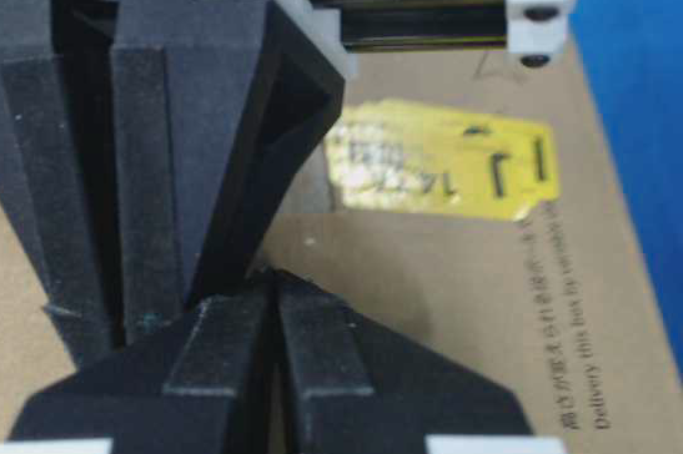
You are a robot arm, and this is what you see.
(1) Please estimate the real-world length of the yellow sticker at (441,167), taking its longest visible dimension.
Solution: approx. 6.0 centimeters
